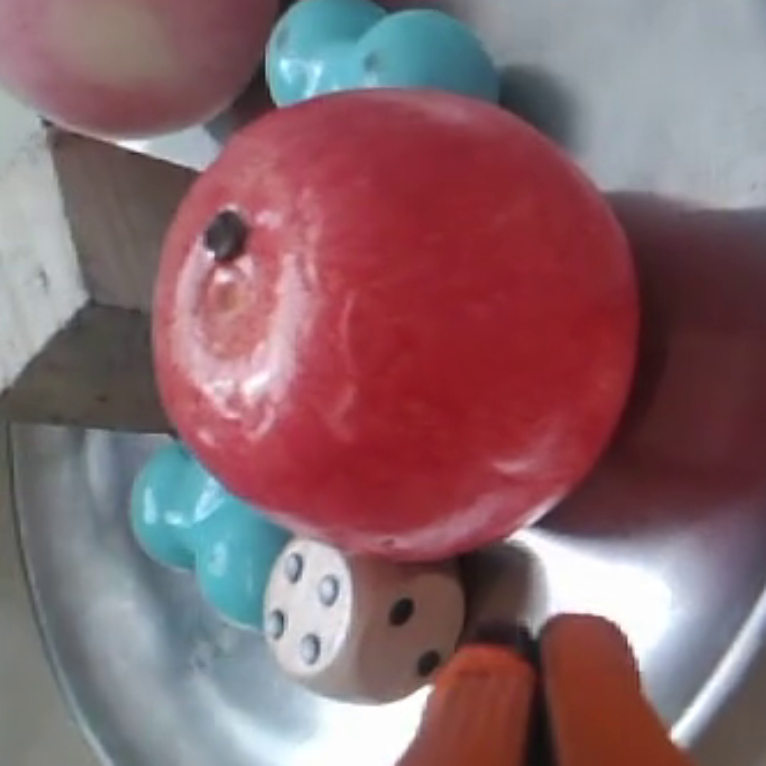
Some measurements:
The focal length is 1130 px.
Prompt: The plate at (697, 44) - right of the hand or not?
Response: Yes

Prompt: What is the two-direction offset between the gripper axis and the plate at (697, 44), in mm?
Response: The sideways and vertical offset from the gripper's axis to the plate at (697, 44) is 30 mm to the right and 60 mm up.

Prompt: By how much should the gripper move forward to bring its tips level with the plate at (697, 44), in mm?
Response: The approach depth from the fingertips to the plate at (697, 44) is about 119 mm.

